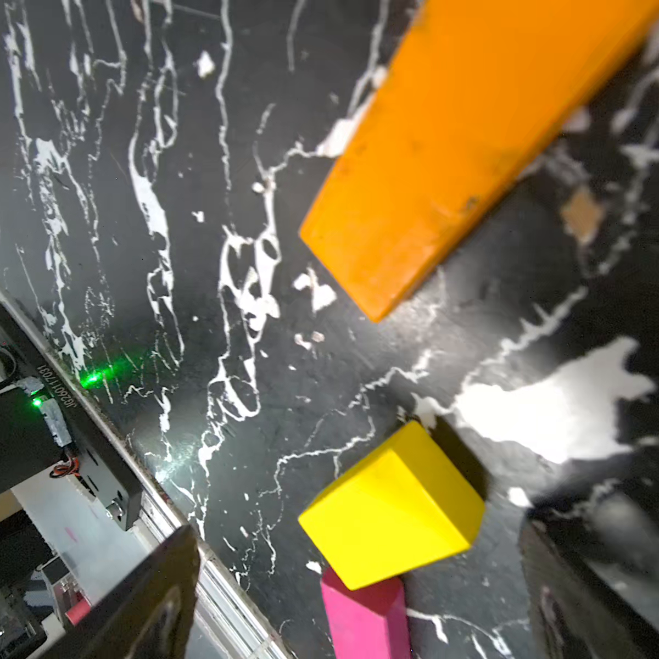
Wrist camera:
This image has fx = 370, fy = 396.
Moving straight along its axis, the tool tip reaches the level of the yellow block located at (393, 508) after 0.4 in.
